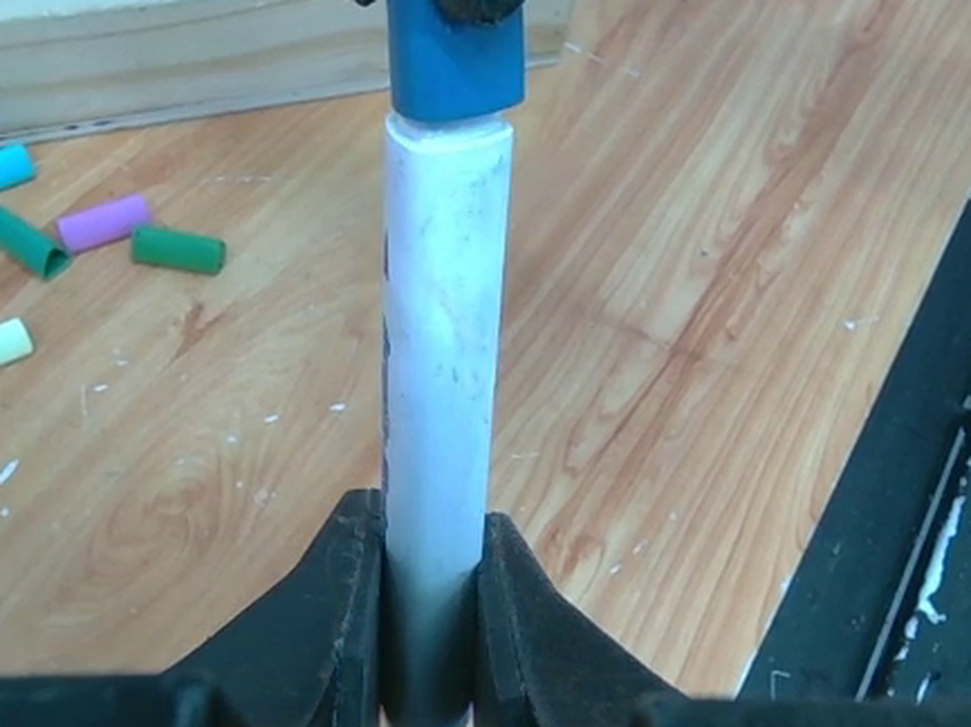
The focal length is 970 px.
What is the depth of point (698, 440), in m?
0.32
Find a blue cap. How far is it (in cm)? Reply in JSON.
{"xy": [454, 66], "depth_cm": 8.3}
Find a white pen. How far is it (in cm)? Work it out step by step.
Position in the image: (447, 353)
Edge pixels: (384, 316), (501, 315)
Apparent size = √((501 - 384)² + (316 - 315)²) = 117 px
Real size ≈ 1.2 cm
Distance from the camera = focal length × real size / apparent size = 970 × 1.2 / 117 = 9.9 cm
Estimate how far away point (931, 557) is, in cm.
30.4
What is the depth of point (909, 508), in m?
0.32
